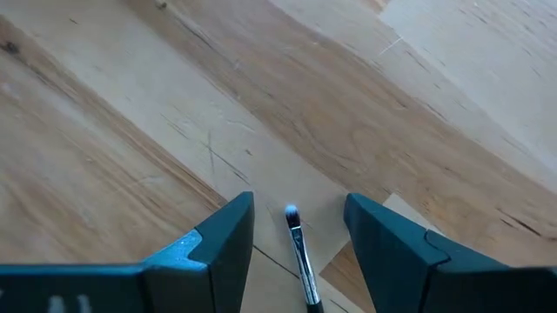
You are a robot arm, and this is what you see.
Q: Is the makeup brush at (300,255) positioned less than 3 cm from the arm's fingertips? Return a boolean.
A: true
